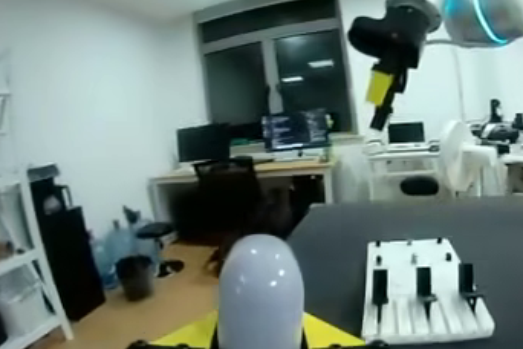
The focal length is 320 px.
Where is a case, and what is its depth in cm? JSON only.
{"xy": [259, 313], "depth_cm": 8.4}
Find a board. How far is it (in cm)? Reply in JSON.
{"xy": [425, 299], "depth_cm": 33.4}
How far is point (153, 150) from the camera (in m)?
3.034
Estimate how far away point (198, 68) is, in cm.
356.2
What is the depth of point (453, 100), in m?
2.523
